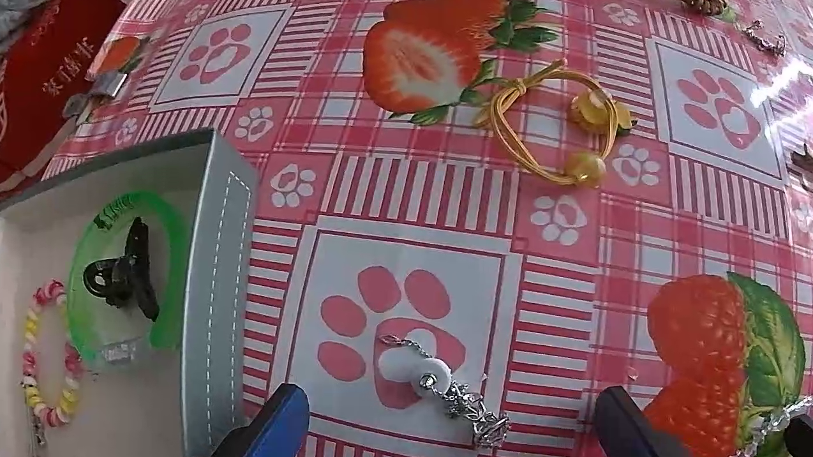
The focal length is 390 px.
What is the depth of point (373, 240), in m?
0.13
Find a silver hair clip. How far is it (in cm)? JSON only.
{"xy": [436, 381], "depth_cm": 11.9}
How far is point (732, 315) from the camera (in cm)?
11.9
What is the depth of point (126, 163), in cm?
11.2
